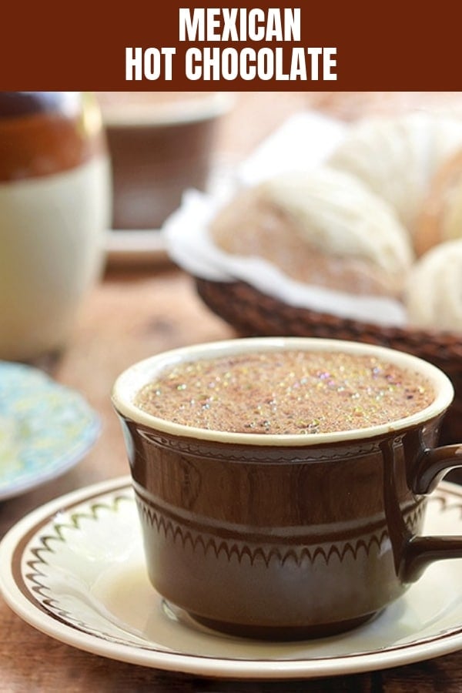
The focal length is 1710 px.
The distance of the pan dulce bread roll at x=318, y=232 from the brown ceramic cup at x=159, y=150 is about two hundred thirty-six millimetres.
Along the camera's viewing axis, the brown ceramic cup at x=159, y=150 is eight hundred ninety-five millimetres out.
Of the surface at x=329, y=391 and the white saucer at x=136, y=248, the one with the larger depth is the white saucer at x=136, y=248.
